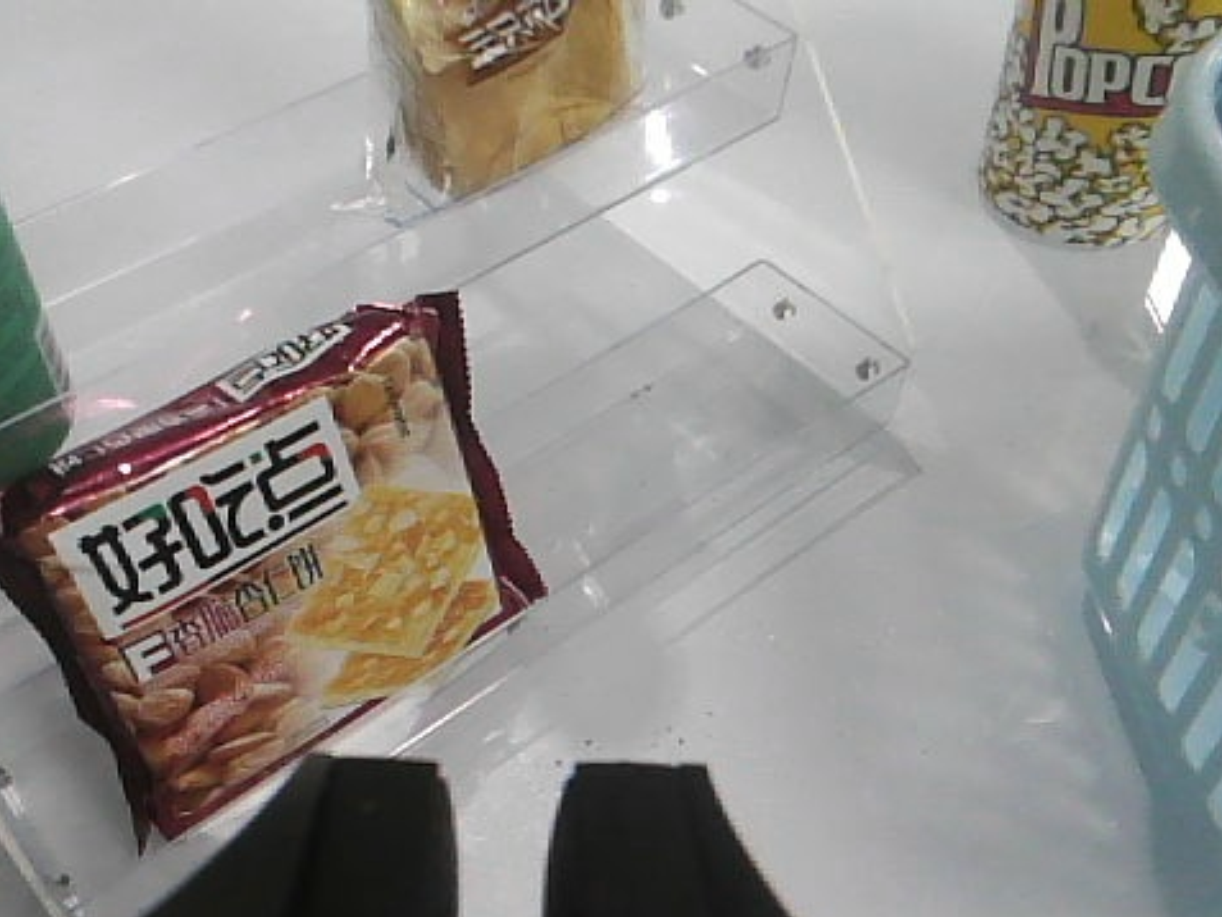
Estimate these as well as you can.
Query: Range to the dark red snack bag seen at (254, 562), in inches? Answer in a sentence.
Result: In camera coordinates, the dark red snack bag seen at (254, 562) has a depth of 13.3 inches.
Query: need width of the dark red snack bag seen at (254, 562)
Use inches. Answer in a sentence.
Result: To fit around the dark red snack bag seen at (254, 562), the fingers should spread 5.2 inches.
